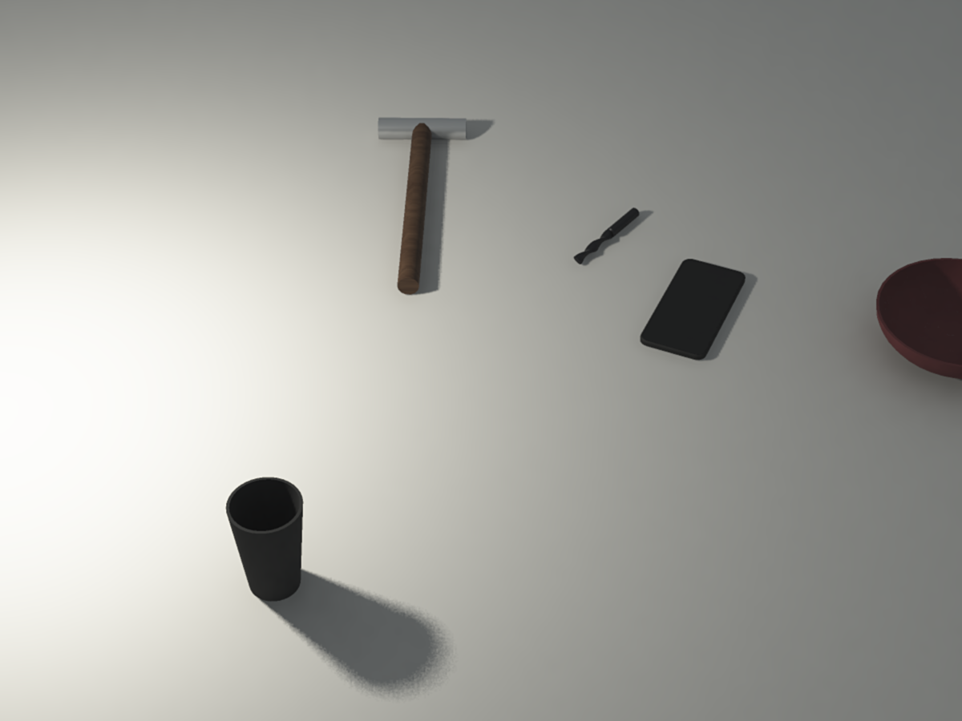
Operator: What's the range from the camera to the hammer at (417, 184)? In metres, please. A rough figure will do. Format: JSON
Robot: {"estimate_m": 2.1}
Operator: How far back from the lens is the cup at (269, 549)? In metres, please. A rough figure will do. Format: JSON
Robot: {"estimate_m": 1.6}
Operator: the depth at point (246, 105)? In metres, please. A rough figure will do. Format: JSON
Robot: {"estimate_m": 2.3}
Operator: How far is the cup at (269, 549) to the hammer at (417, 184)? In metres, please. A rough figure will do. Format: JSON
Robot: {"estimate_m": 0.6}
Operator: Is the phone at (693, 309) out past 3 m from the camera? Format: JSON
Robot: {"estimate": false}
